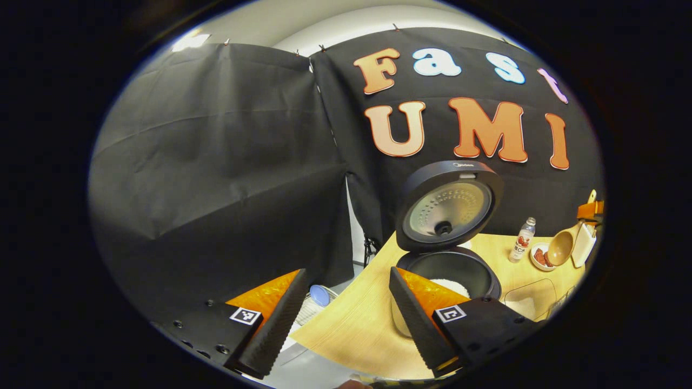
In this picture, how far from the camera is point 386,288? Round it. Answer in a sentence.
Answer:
The z-distance from the camera to point 386,288 is 47 cm.
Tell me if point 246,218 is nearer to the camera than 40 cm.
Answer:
No.
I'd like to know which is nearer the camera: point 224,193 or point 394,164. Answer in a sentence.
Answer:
When point 224,193 and point 394,164 are compared by distance to the camera, the closer is point 224,193.
